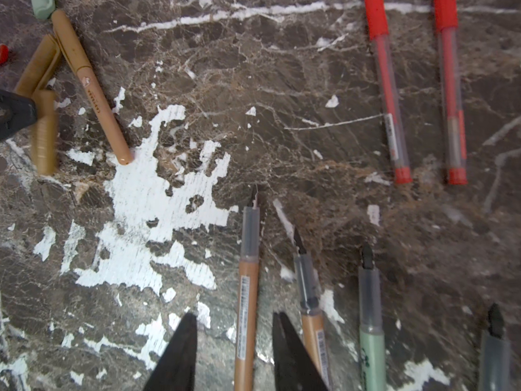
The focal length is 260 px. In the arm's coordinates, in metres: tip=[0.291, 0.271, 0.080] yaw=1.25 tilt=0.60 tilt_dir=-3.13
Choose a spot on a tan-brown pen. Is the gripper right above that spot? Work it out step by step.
Tan-brown pen: pixel (251, 213)
Going straight down, the gripper lands at: (257, 258)
Gap right in the picture ~ -0.003 m
Gap up in the picture ~ 0.024 m
Picture right, in the arm's axes = (cos(yaw), sin(yaw)) = (cos(1.25), sin(1.25)) = (0.315, 0.949)
Picture up, in the arm's axes = (-sin(yaw), cos(yaw)) = (-0.949, 0.315)
Move = gap right * picture right + gap up * picture up = -0.003 * (0.315, 0.949) + 0.024 * (-0.949, 0.315) = (-0.024, 0.005) m
New position = tip + move = (0.291, 0.271) + (-0.024, 0.005) = (0.267, 0.276) m
Length of the move = sqrt((-0.024)**2 + 0.005**2) = 0.025 m
Lined up (within 0.02 m)? 0.025 >= 0.02, so no
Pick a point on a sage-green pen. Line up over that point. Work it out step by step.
Sage-green pen: pixel (371, 321)
Going straight down, the gripper lands at: (257, 258)
Gap right in the picture ~ 0.062 m
Gap up in the picture ~ -0.027 m
Picture right, in the arm's axes = (cos(yaw), sin(yaw)) = (cos(1.25), sin(1.25)) = (0.315, 0.949)
Picture up, in the arm's axes = (-sin(yaw), cos(yaw)) = (-0.949, 0.315)
Move = gap right * picture right + gap up * picture up = 0.062 * (0.315, 0.949) + (-0.027) * (-0.949, 0.315) = (0.045, 0.050) m
New position = tip + move = (0.291, 0.271) + (0.045, 0.050) = (0.336, 0.321) m
Length of the move = sqrt(0.045**2 + 0.050**2) = 0.067 m
Already lined up (within 0.02 m)? 0.067 >= 0.02, so no
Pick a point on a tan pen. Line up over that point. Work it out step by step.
Tan pen: pixel (69, 42)
Going straight down, the gripper lands at: (257, 258)
Gap right in the picture ~ -0.149 m
Gap up in the picture ~ 0.144 m
Picture right, in the arm's axes = (cos(yaw), sin(yaw)) = (cos(1.25), sin(1.25)) = (0.315, 0.949)
Picture up, in the arm's axes = (-sin(yaw), cos(yaw)) = (-0.949, 0.315)
Move = gap right * picture right + gap up * picture up = -0.149 * (0.315, 0.949) + 0.144 * (-0.949, 0.315) = (-0.184, -0.096) m
New position = tip + move = (0.291, 0.271) + (-0.184, -0.096) = (0.107, 0.175) m
Length of the move = sqrt((-0.184)**2 + (-0.096)**2) = 0.208 m
Already lined up (within 0.02 m)? 0.208 >= 0.02, so no
